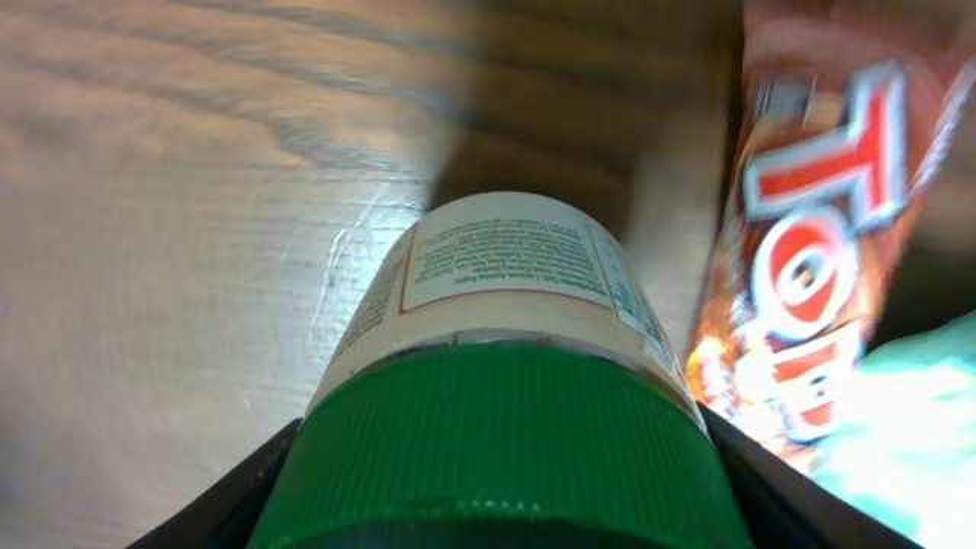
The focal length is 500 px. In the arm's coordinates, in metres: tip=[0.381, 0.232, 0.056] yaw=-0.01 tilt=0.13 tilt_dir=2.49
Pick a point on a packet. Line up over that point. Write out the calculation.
Packet: at (851, 90)
Spot straight below the gripper: (505, 314)
Offset right in the image ≈ 0.072 m
Offset up in the image ≈ 0.067 m
Image right, in the arm's axes = (cos(yaw), sin(yaw)) = (cos(-0.01), sin(-0.01)) = (1.000, -0.010)
Image up, in the arm's axes = (-sin(yaw), cos(yaw)) = (0.010, 1.000)
Move = offset right × image right + offset up × image up = 0.072 × (1.000, -0.010) + 0.067 × (0.010, 1.000) = (0.073, 0.066) m
Target = tip + move = (0.381, 0.232) + (0.073, 0.066) = (0.454, 0.298) m
Distance to move = √(0.073² + 0.066²) = 0.098 m
Already lined up (within 0.02 m)? 0.098 ≥ 0.02, so no
